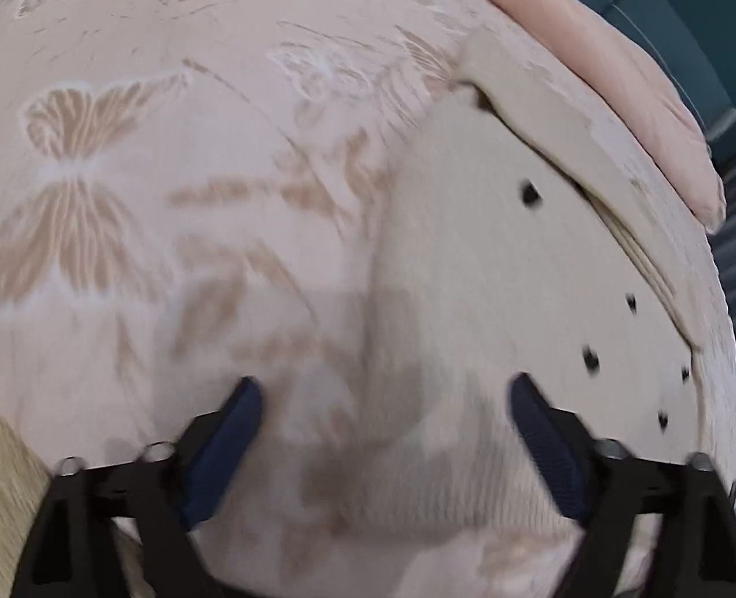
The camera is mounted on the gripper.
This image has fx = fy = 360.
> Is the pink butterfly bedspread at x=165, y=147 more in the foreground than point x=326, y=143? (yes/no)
yes
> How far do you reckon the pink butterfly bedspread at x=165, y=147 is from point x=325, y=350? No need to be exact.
roughly 5 in
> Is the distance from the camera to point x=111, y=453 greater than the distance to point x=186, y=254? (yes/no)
no
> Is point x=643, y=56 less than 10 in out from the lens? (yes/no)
no
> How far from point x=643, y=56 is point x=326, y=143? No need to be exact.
roughly 58 in
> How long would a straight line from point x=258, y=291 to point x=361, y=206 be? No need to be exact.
roughly 3 in
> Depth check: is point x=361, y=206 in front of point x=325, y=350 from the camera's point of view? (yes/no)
no
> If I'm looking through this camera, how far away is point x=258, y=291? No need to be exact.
roughly 5 in
